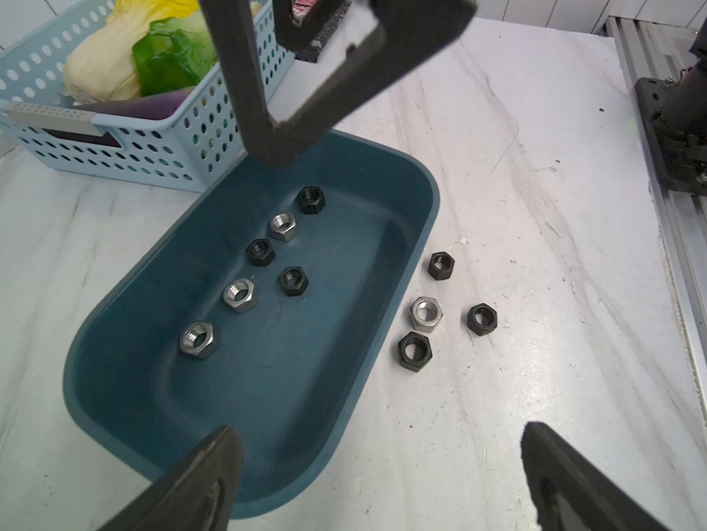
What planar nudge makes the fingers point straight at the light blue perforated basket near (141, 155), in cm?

20.3 cm left / 5.0 cm up

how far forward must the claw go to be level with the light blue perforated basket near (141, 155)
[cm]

21.6 cm

